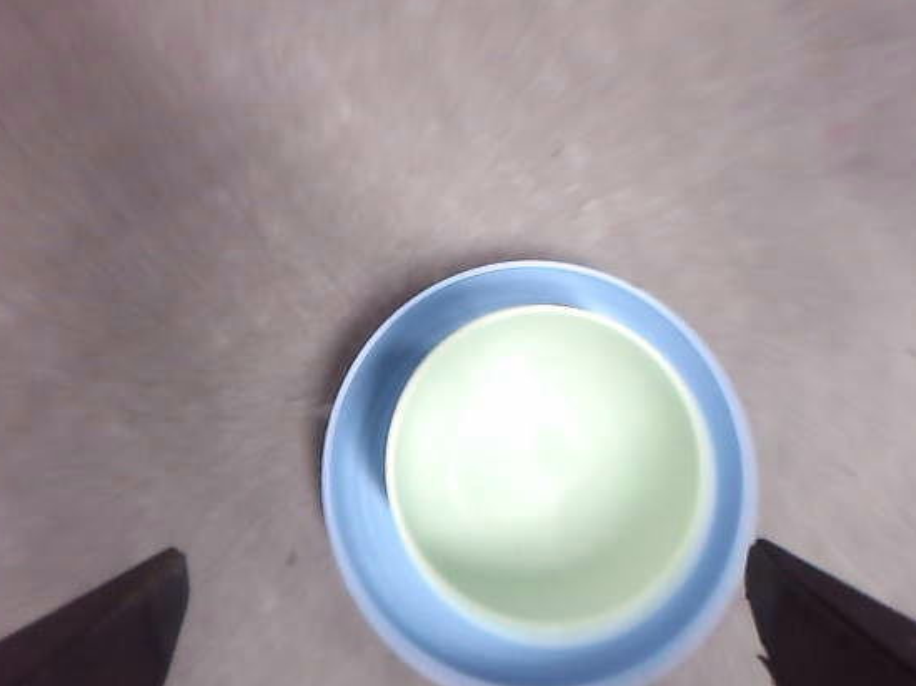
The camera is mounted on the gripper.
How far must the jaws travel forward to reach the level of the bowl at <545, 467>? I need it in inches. The bowl at <545, 467> is 8.7in ahead.
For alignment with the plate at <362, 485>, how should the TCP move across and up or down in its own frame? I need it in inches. It's 2.0in left and 3.6in down in the gripper's frame.
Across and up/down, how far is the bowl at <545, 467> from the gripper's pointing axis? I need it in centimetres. To center the bowl at <545, 467> on the tool axis, the gripper moves 3.5cm right and 9.3cm down.
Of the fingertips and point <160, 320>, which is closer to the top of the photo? Point <160, 320> is closer to the top edge than the fingertips.
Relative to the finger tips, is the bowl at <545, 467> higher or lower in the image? In the image, the bowl at <545, 467> appears higher than the finger tips.
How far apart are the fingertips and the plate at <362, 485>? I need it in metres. The gap is 0.226m.
